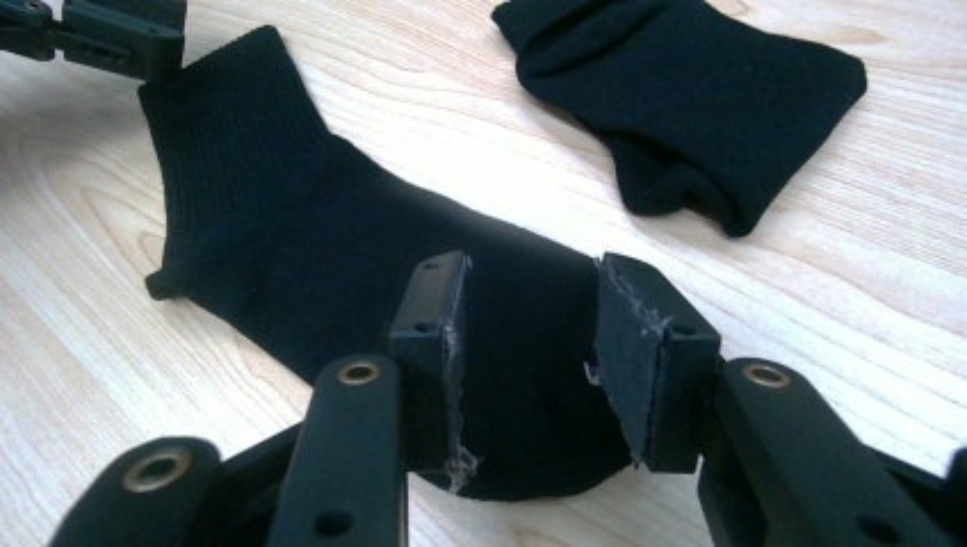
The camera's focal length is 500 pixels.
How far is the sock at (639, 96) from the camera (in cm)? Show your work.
True span ≈ 11.5 cm
Edge pixels: (515, 51), (809, 158)
Span in the image = √((809 − 515)² + (158 − 51)²) = 313 px
Distance from the camera = focal length × true span / span in the image = 500 × 11.5 / 313 = 18.4 cm
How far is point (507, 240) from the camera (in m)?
0.169
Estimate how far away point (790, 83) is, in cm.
17.2
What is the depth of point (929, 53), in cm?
18.4
